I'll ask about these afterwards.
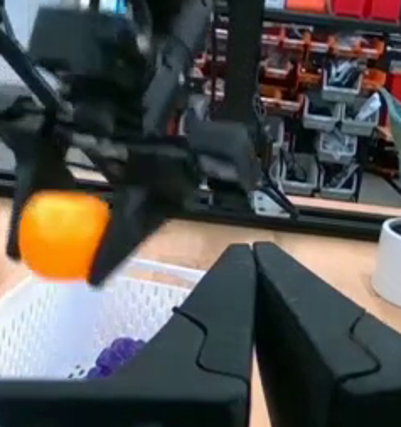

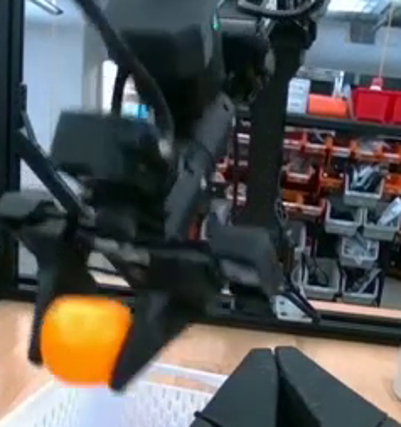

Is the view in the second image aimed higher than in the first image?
yes
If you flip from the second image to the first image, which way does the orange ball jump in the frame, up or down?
up
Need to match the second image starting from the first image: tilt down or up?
up
